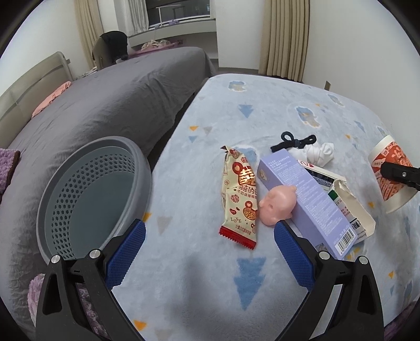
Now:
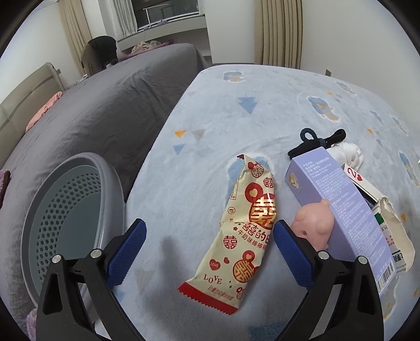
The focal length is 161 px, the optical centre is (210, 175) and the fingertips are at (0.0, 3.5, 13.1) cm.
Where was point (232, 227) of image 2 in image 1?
[233, 189]
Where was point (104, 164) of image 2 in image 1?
[135, 145]
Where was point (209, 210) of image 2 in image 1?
[213, 178]
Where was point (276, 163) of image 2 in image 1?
[261, 153]
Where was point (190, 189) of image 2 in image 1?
[201, 165]
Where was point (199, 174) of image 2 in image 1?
[206, 156]
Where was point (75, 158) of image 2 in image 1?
[103, 140]
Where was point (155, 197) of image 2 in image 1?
[175, 170]
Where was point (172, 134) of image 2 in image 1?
[187, 128]
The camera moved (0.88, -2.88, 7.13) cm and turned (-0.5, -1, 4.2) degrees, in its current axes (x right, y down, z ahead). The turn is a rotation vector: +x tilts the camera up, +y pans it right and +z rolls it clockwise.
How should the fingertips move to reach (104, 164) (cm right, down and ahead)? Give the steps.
In image 1: (135, 145)
Lens distortion: too large to triangulate
Estimated depth ≈ 16.6 cm
Right of the camera ≈ -12.9 cm
Down from the camera ≈ -1.3 cm
From the fingertips = (right, down, depth) − fingertips = (-12.9, -1.3, 16.6) − (0.0, 3.5, 13.1) = (-12.9, -4.8, 3.5) cm
Is that point where the fingertips would close? no
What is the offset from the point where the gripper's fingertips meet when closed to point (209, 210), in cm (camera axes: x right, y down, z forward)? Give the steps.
In image 1: (213, 178)
Lens distortion: small
Corrected for the turn = (213, 178) rotated by (0.5, 1, -4.2) degrees = (216, 176)
Parallax in y = 176 − 210 = -34 px
Pixels from centre = 176 − 175 = 1 px
Depth = (focal length × move down − pixels from centre × move ahead) / parallax = (161 × (-2.88) − 1 × 7.13) / (-34) = (-463.68 − 7.13) / (-34) = -470.81 / (-34) = 13.8 cm
Right of the camera = (x − centre x) × depth / focal length = (209 − 210) × 13.8 / 161 = -0.1 cm
Down from the camera = (y − centre y) × depth / focal length = (210 − 175) × 13.8 / 161 = 3.0 cm
From the fingertips = (right, down, depth) − fingertips = (-0.1, 3.0, 13.8) − (0.0, 3.5, 13.1) = (-0.1, -0.5, 0.7) cm
Is that point where the fingertips would close? maybe
